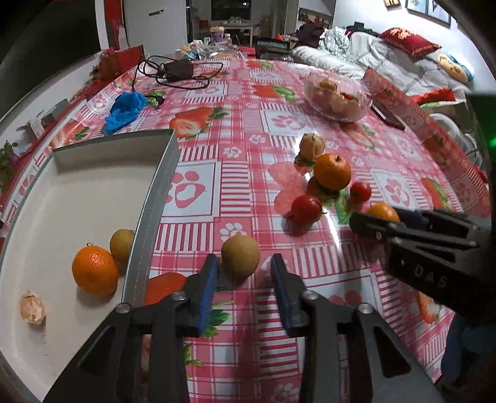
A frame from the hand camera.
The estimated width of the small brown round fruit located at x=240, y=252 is 2.5 centimeters.
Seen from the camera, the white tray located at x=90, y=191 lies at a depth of 16.0 centimeters.
